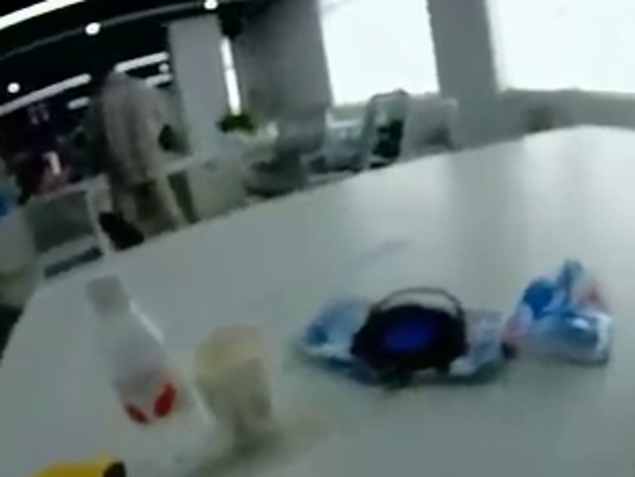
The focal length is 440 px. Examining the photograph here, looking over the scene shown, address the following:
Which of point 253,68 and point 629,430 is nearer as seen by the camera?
point 629,430

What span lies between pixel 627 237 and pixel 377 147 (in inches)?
90.05

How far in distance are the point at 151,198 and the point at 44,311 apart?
6.956 ft

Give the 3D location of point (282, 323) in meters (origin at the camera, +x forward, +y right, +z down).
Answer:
(0.534, -0.044, 0.105)

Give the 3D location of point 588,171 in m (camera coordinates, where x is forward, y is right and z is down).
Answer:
(0.971, 0.696, -0.193)

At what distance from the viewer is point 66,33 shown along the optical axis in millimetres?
4165

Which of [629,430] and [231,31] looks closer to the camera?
[629,430]

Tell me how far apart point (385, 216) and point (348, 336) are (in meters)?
0.459

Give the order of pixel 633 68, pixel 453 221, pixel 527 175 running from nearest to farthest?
pixel 453 221
pixel 527 175
pixel 633 68

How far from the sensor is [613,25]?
186.7 centimetres

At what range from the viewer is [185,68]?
544.2 centimetres

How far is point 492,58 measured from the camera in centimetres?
274.7

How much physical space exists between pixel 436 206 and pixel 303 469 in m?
0.683

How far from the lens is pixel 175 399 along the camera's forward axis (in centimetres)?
29.7

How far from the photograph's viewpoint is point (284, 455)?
1.046ft

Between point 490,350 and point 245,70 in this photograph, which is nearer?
point 490,350

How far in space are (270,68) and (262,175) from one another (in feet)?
10.833

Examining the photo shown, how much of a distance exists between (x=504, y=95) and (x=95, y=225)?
2762mm

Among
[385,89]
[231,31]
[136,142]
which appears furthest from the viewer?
[231,31]

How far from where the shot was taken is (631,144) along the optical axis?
1.280 m

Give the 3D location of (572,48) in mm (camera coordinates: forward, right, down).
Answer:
(2183, 1514, -1234)

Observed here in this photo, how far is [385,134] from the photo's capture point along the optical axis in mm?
2747

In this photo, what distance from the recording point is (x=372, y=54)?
13.155 ft
